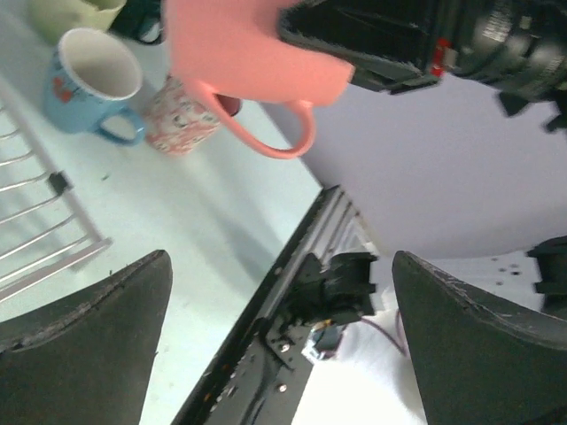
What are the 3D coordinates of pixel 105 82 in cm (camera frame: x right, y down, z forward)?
(-20.6, -15.0, 43.9)

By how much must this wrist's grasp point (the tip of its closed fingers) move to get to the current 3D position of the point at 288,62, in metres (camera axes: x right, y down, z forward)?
(0.004, -0.103, 0.064)

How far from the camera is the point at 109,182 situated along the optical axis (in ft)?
1.510

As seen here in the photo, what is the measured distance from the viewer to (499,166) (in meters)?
0.677

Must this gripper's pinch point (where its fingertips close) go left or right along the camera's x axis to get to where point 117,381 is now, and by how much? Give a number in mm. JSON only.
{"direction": "left", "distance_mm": 44}

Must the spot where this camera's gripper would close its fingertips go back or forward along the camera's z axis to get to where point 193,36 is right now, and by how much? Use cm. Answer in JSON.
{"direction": "forward", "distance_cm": 4.9}

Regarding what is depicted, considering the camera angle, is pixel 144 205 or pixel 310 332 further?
pixel 310 332

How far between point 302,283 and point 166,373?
0.247m

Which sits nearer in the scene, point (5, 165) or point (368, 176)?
point (5, 165)

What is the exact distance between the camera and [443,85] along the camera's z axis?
0.639 metres

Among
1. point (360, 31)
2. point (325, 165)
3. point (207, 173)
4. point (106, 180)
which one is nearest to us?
point (360, 31)

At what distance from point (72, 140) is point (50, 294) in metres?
0.181

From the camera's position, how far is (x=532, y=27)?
0.220 m

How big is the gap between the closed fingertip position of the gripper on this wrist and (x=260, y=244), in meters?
0.462

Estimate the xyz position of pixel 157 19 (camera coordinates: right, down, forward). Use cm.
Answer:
(-17.6, -26.9, 52.9)

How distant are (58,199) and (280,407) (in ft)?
1.254

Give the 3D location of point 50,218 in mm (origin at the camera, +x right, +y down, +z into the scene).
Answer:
(-245, 6, 399)

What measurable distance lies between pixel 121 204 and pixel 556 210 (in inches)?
28.53

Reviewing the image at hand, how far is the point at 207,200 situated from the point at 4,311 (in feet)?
0.920

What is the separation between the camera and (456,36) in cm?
20.5

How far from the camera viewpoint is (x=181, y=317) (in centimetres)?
46.5

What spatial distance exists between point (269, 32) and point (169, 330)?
1.195 ft

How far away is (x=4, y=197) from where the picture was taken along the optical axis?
37.6 centimetres

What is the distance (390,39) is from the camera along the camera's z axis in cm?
20.4

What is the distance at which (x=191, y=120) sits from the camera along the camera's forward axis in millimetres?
471

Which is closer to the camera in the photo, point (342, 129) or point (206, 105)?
point (206, 105)

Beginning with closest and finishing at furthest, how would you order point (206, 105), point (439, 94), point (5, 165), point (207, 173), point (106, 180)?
point (206, 105), point (5, 165), point (106, 180), point (207, 173), point (439, 94)
